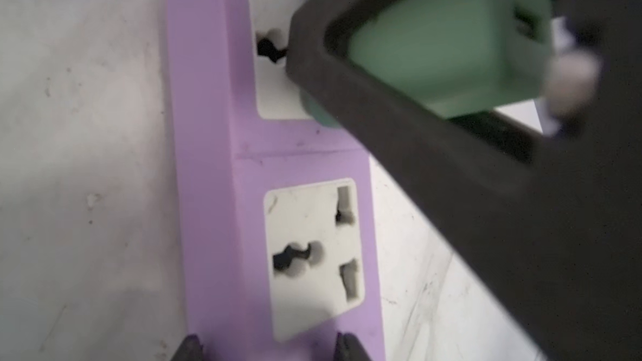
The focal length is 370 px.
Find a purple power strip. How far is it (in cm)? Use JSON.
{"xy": [243, 155], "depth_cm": 8.7}
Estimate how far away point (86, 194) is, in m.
0.097
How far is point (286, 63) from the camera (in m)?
0.096
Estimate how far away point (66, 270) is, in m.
0.092
